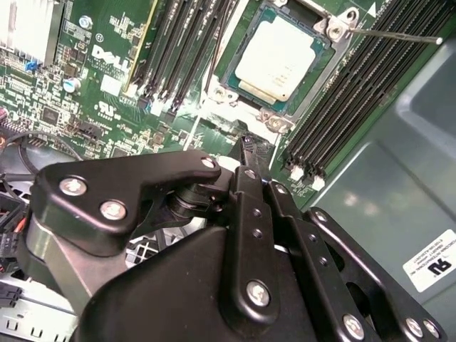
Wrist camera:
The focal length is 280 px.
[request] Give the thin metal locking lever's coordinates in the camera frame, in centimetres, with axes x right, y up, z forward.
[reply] 8.1, 6.6, 13.8
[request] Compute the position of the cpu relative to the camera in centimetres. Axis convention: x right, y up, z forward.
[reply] 3.5, 7.3, 18.2
